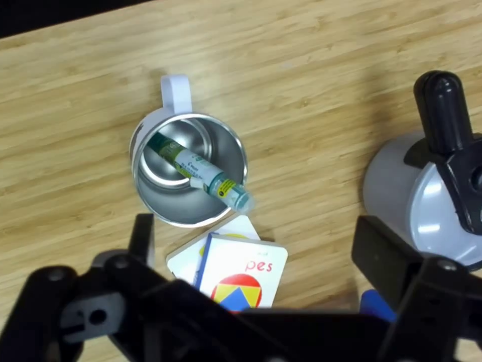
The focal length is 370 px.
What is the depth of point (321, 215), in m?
0.420
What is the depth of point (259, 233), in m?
0.411
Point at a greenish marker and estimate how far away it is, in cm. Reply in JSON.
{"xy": [198, 168], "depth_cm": 29.2}
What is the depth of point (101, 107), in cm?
34.7
